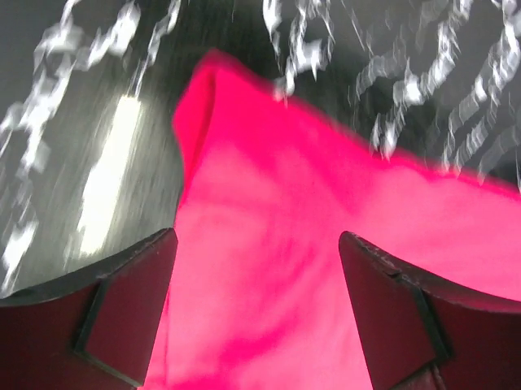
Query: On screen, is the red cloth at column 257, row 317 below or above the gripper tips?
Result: below
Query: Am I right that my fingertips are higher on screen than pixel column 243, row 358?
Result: yes
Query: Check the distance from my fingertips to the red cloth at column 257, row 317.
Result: 14.7 centimetres
